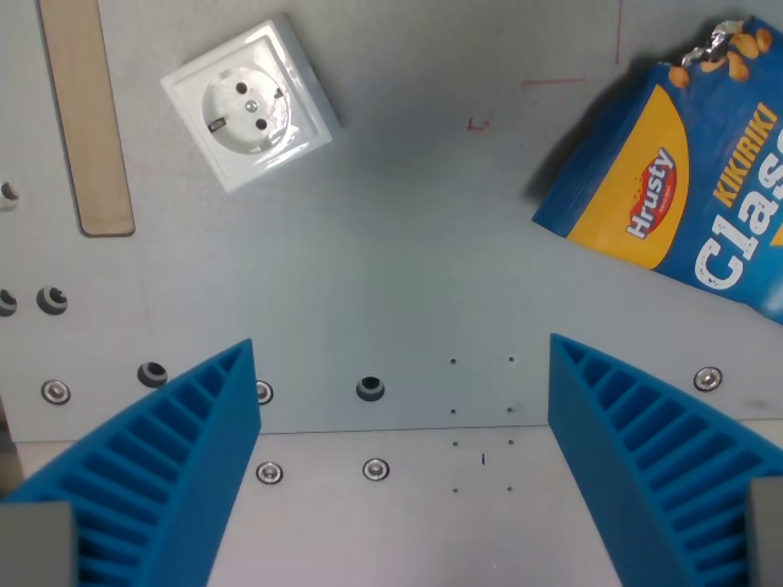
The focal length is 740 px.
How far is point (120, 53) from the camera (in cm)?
44.6
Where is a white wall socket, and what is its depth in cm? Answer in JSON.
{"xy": [251, 104], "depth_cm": 41.4}
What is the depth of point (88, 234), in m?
0.496
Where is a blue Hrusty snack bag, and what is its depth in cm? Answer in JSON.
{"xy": [686, 170], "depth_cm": 42.1}
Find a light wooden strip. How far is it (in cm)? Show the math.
Location: (88, 109)
Endpoints: (59, 122), (115, 113)
Apparent span = √((115 − 59)² + (122 − 113)²) = 57 px
True span ≈ 3.6 cm
Distance from the camera = focal length × true span / apparent span = 740 × 3.6 / 57 = 46.7 cm
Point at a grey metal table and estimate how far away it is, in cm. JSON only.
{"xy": [416, 220], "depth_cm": 49.2}
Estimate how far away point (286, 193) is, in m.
0.484
